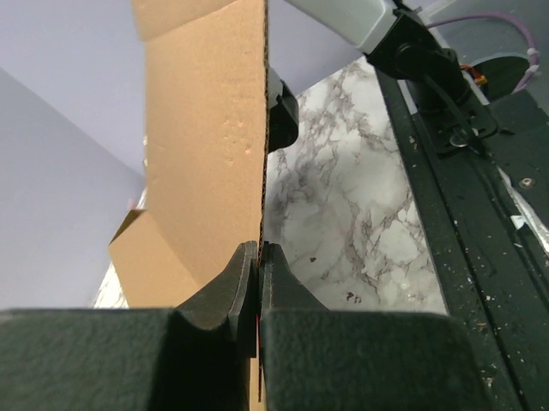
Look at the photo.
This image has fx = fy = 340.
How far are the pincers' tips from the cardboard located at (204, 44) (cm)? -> 13.2cm
